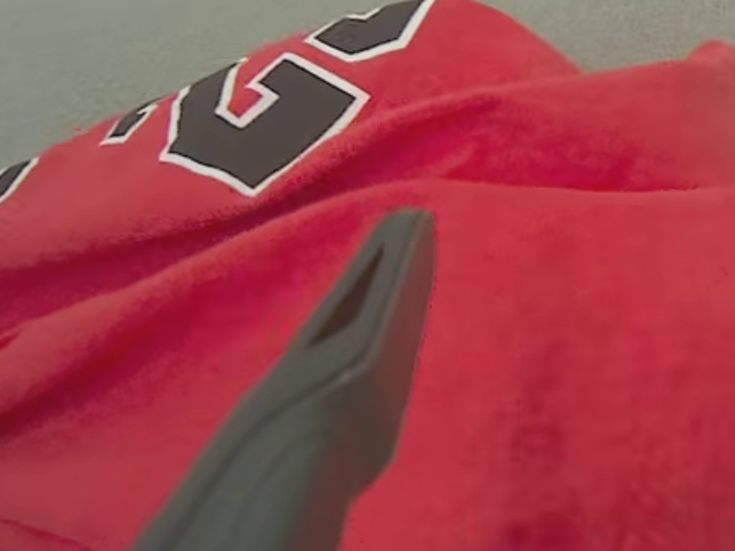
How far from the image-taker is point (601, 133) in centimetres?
19.0

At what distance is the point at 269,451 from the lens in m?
0.08

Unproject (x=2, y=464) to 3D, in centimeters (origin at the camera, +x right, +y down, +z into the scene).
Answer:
(-8.2, 4.4, 23.4)

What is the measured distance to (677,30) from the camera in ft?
0.94

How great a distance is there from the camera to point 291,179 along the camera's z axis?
0.709ft

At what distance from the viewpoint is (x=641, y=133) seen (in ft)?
0.62

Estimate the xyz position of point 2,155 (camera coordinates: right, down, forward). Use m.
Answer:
(-0.135, -0.047, 0.374)

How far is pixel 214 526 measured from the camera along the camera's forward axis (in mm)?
75

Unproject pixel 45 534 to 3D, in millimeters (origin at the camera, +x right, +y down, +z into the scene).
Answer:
(-70, 58, 223)

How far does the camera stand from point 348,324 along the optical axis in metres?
0.10

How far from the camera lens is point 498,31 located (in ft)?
0.75

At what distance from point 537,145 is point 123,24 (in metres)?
0.30

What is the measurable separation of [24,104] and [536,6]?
217mm

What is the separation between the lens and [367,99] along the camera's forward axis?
8.90 inches

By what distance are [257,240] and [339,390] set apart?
0.13 metres
